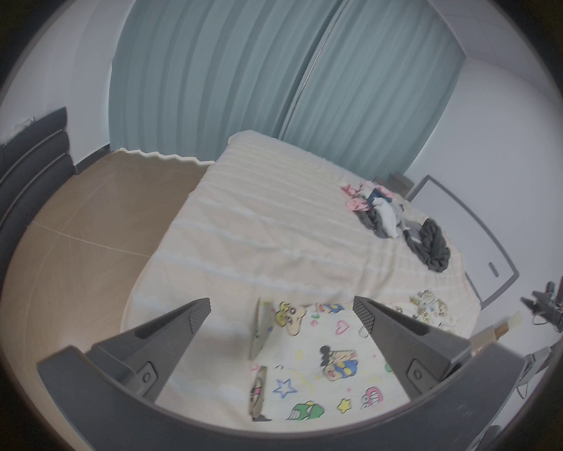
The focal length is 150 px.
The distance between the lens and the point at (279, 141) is 106.4 cm.
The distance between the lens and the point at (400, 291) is 32.4 cm.
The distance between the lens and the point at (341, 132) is 125.4 cm.
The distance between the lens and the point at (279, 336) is 13.7 cm.
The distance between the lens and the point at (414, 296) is 33.5 cm.
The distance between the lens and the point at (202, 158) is 126.0 cm.
